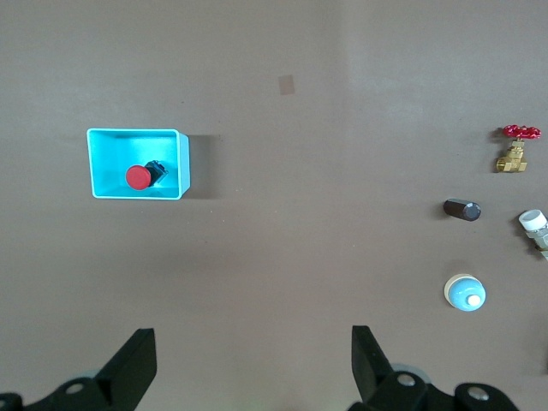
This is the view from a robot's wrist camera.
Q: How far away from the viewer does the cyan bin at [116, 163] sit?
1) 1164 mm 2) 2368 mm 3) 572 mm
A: 3
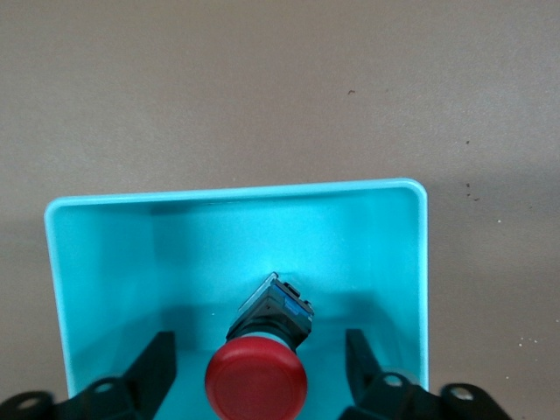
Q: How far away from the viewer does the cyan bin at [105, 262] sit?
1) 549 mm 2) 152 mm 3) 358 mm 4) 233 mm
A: 2
